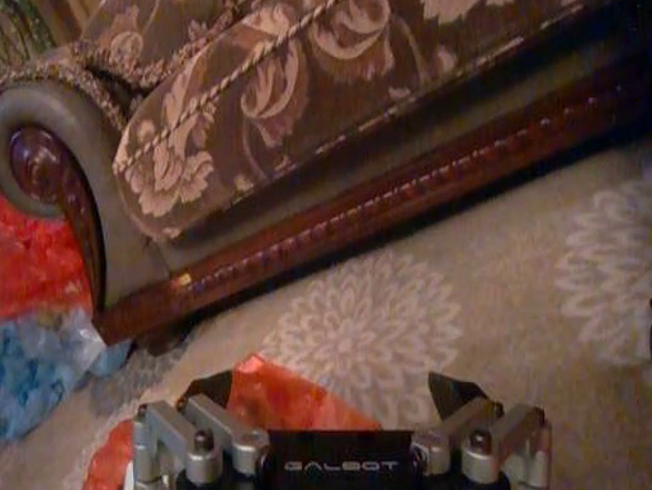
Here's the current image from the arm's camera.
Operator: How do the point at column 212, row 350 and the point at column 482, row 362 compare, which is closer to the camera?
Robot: The point at column 482, row 362 is closer to the camera.
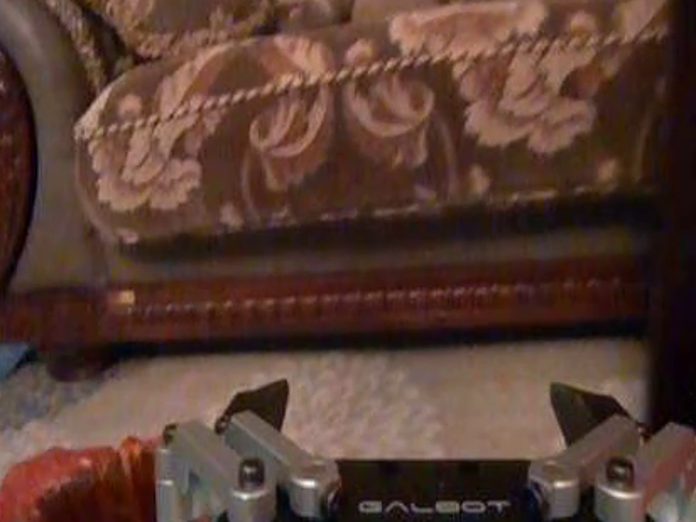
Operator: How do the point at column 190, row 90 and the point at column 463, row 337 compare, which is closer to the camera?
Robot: The point at column 190, row 90 is closer to the camera.
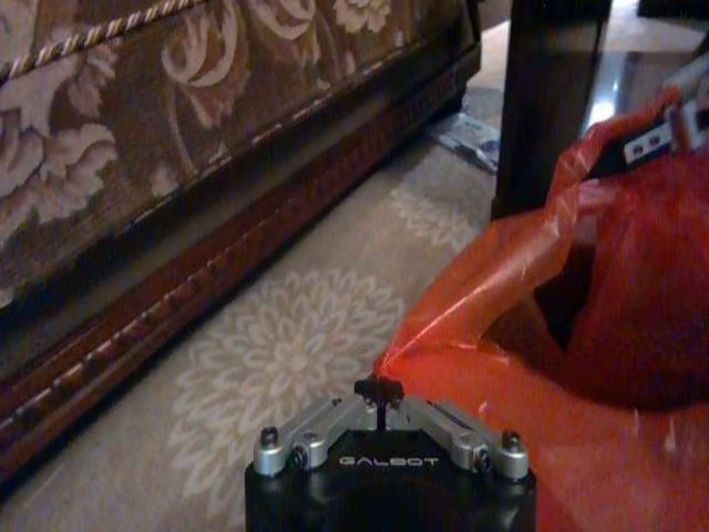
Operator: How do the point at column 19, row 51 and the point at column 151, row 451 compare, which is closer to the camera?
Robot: The point at column 19, row 51 is closer to the camera.
